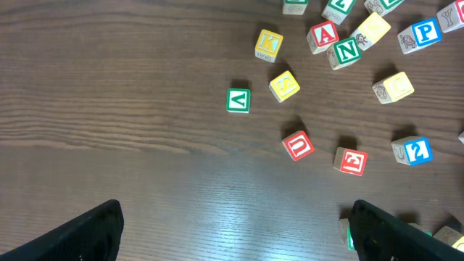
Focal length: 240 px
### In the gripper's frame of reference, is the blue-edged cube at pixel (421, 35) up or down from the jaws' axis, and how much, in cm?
Go 5.1 cm up.

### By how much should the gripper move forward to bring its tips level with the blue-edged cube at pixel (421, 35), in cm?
Approx. 24.9 cm.

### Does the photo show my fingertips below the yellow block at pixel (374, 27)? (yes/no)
Yes.

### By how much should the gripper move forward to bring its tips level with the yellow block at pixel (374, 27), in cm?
Approx. 25.8 cm.

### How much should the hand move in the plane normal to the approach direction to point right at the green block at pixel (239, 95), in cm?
The gripper should go 0.8 cm right and 2.5 cm down.

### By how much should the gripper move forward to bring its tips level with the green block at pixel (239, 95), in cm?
Approx. 23.5 cm.

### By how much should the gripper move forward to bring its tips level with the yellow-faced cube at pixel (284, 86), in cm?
Approx. 23.5 cm.

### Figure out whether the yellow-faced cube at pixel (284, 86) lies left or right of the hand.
Hmm, right.

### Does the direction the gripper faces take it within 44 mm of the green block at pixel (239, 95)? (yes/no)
yes

